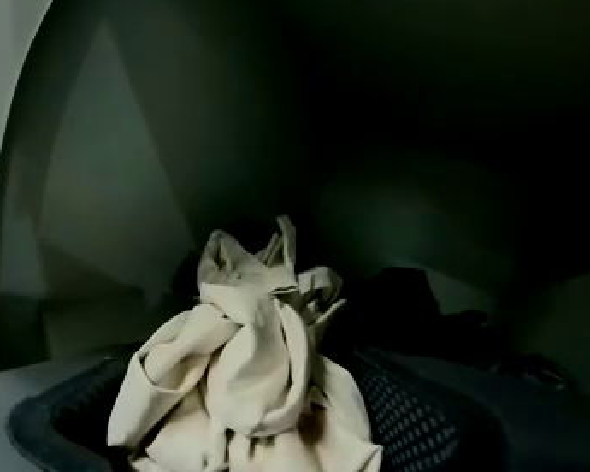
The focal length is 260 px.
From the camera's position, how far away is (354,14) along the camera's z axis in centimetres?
10.7

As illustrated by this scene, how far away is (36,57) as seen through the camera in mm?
49

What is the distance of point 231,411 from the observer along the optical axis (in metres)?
0.07

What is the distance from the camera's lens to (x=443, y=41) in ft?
0.35

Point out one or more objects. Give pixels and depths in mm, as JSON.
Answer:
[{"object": "cloth bag", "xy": [248, 366], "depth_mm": 79}]
